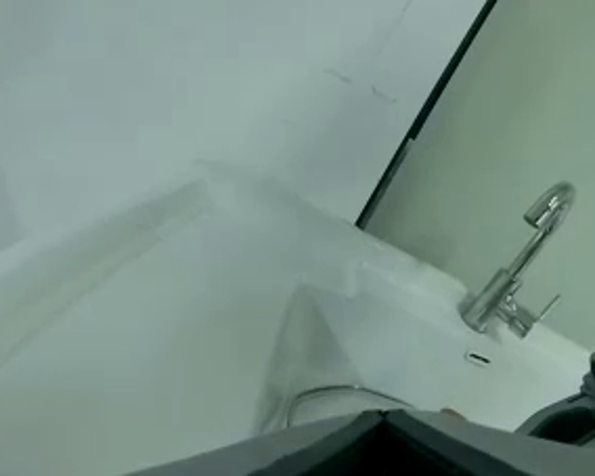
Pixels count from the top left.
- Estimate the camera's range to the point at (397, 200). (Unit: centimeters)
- Measured from the camera, the point at (397, 200) is 61 centimeters away.
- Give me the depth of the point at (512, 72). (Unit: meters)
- The distance from the camera to the point at (512, 72) is 0.50 meters.
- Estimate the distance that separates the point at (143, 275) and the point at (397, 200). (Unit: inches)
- A string stretched from the point at (143, 275) to the point at (397, 200) would measure 19 inches.
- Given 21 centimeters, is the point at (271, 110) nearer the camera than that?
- No
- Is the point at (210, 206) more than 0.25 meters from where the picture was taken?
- Yes
